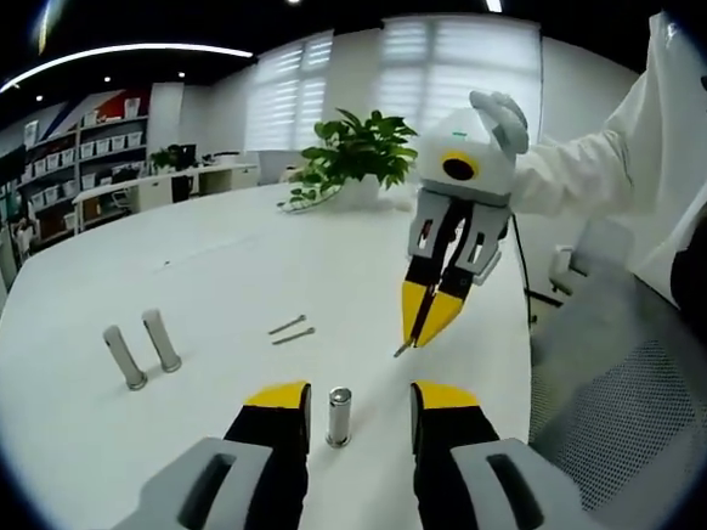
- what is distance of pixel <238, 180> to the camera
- Around 2.849 m.
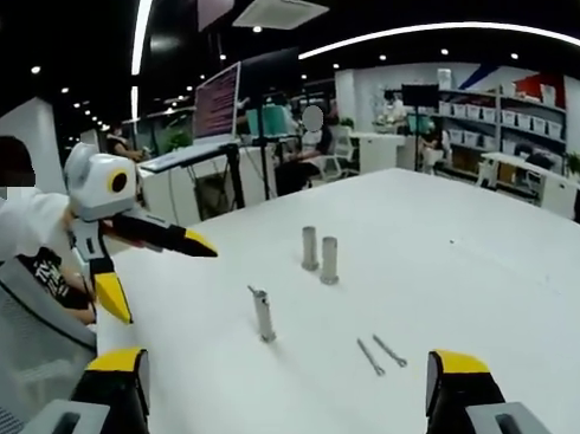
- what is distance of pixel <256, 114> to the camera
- Around 1.897 m.
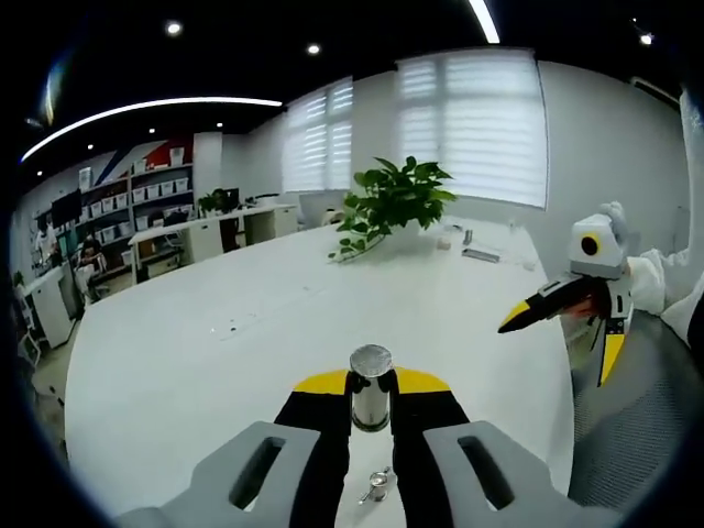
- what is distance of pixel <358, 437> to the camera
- Around 0.210 m.
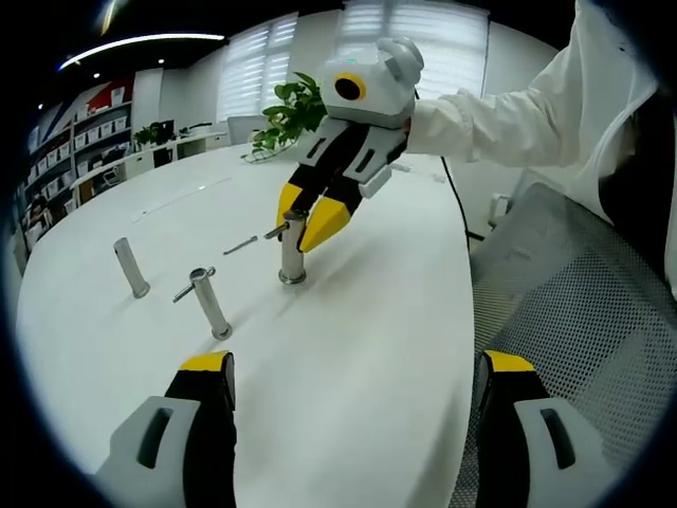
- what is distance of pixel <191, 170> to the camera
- Around 0.569 m.
